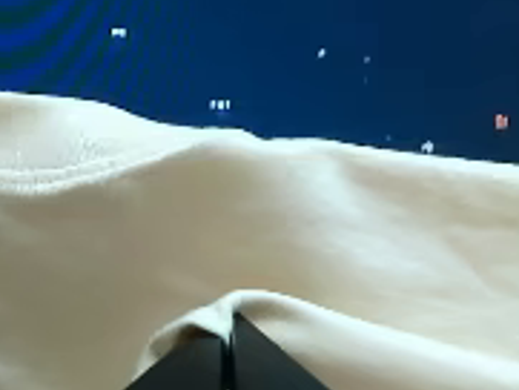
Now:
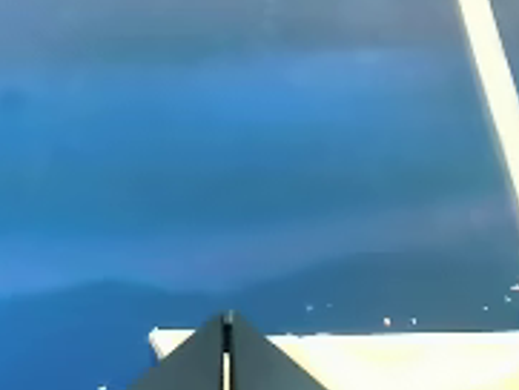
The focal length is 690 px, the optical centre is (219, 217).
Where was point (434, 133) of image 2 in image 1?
out of view
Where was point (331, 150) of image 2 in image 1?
out of view
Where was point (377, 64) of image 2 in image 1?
out of view
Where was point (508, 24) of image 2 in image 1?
out of view
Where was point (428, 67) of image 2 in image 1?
out of view
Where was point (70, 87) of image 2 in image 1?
out of view
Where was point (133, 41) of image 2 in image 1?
out of view
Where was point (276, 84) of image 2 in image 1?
out of view
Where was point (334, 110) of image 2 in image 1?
out of view
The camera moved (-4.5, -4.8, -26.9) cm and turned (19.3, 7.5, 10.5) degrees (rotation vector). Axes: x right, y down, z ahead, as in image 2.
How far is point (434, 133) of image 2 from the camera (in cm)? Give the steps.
Same point in image 1: out of view, so can't triangulate
Depth by eye ≈ 55.6 cm
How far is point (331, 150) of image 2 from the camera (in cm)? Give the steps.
Same point in image 1: out of view, so can't triangulate
Depth by eye ≈ 53.2 cm
